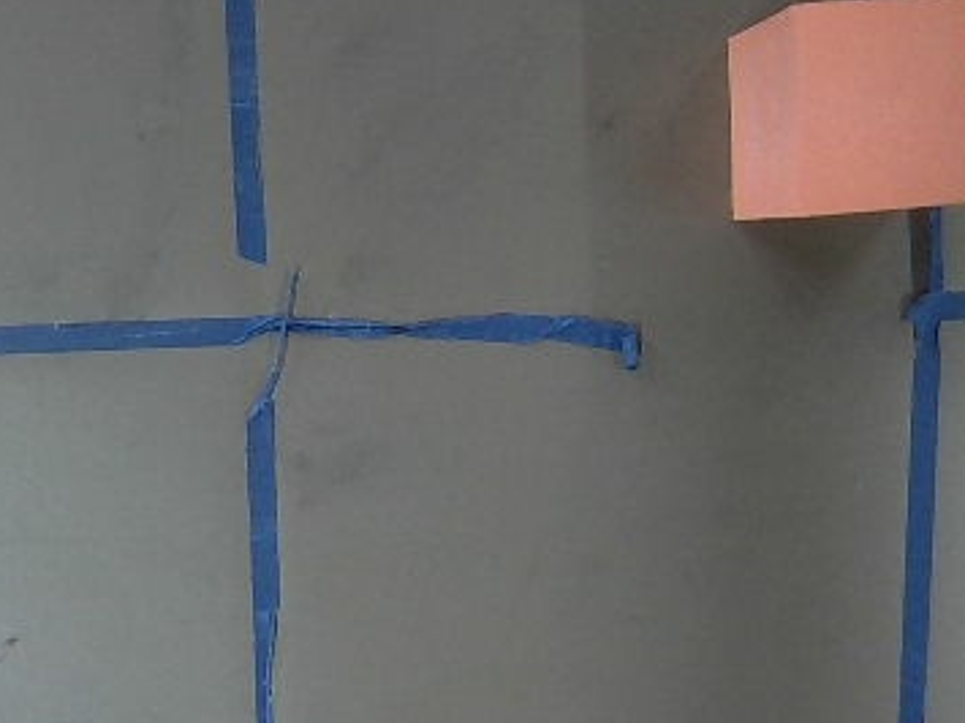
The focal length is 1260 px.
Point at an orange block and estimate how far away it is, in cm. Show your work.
Pixel: (854, 93)
Edge pixels: (850, 1), (866, 210)
Size in the image = sqrt((866 - 850)^2 + (210 - 1)^2) = 210 px
Real size ≈ 6.1 cm
Depth = focal length * real size / size in the image = 1260 * 6.1 / 210 = 36.6 cm
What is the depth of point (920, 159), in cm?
37.9
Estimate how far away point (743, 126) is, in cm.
42.2
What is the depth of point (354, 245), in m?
0.44
